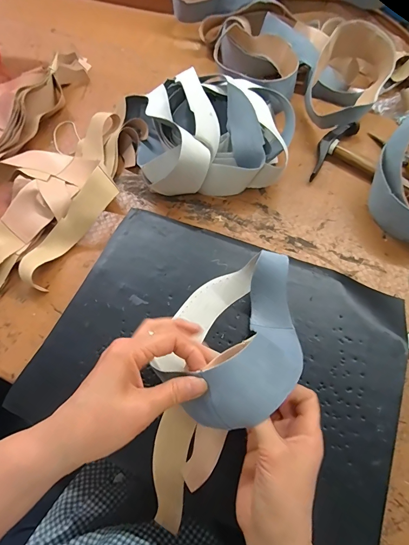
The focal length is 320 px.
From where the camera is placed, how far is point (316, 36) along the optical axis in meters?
0.666

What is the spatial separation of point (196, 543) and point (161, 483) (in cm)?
11.3

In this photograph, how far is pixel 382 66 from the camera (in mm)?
595

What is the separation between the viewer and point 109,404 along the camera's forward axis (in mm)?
228

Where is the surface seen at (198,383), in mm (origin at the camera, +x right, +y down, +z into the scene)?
(-5, 92, 265)

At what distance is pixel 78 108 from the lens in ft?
2.086

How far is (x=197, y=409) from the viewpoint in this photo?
0.911 feet

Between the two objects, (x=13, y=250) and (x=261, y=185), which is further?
(x=261, y=185)

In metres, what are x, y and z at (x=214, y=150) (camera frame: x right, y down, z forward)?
(0.015, -0.178, 0.462)

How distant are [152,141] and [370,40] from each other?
44.9cm

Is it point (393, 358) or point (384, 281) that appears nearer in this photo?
point (393, 358)

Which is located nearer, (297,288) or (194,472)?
(194,472)

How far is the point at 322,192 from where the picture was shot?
0.523 meters

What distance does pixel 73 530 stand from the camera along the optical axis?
384mm

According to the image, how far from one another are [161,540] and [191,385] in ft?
0.772

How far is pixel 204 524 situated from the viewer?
0.392m

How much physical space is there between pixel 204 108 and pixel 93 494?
555 mm

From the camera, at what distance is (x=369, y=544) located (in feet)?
0.977

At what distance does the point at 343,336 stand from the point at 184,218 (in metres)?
0.285

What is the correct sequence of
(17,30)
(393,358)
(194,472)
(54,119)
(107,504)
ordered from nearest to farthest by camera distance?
(194,472) < (393,358) < (107,504) < (54,119) < (17,30)

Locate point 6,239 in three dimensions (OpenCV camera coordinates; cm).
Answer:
(-28.3, -4.7, 45.4)

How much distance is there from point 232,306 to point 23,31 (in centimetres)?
82.8

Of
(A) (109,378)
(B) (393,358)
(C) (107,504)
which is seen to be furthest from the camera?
(C) (107,504)
